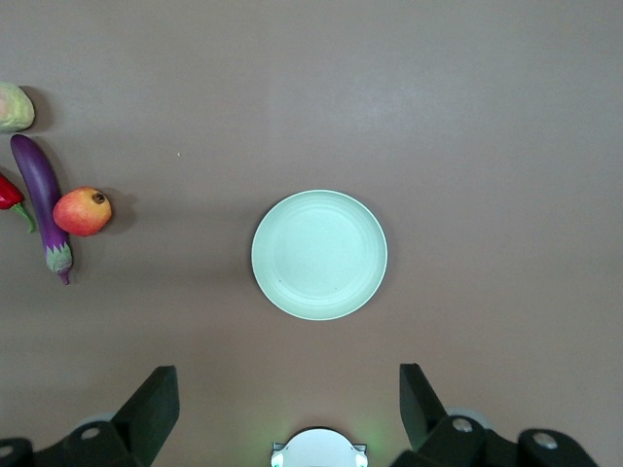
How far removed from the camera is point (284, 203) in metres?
0.611

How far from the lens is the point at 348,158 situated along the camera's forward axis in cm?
61.1

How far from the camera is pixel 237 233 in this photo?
63.9 centimetres

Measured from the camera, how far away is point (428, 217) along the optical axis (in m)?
0.632

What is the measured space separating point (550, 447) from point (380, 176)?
1.800 ft

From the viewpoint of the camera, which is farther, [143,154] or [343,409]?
[343,409]

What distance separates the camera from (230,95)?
59.1 cm

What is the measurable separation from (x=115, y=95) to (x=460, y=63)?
1.784ft

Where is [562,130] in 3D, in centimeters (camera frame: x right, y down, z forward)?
(39.9, -16.8, 60.0)

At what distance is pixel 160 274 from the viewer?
657 mm

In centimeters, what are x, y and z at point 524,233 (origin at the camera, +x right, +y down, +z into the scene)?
(35.9, -0.2, 63.8)

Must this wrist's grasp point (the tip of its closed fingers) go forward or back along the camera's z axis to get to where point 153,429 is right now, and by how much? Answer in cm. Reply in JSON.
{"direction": "back", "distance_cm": 3.8}

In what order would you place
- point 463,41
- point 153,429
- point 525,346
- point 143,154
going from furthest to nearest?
point 525,346, point 143,154, point 463,41, point 153,429

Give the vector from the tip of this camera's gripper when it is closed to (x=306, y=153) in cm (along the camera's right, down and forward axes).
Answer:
(-0.2, -19.2, 44.6)

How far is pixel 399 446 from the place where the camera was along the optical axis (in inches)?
28.93

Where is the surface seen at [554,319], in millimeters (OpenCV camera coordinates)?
(434, 153, 673)

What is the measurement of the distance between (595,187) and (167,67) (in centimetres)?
71.9

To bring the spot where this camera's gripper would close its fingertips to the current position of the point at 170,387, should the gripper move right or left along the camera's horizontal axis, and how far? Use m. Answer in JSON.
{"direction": "left", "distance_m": 0.044}

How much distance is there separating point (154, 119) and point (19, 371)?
0.540 m

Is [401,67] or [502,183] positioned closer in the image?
[401,67]

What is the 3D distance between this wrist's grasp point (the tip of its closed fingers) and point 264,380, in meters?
0.585

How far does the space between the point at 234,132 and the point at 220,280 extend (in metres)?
0.252

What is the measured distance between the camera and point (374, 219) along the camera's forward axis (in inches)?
24.25

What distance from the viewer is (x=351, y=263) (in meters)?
0.641

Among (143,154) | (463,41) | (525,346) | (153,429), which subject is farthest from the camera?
(525,346)

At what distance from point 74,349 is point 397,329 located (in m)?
0.595

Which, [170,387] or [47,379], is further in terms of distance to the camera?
[47,379]
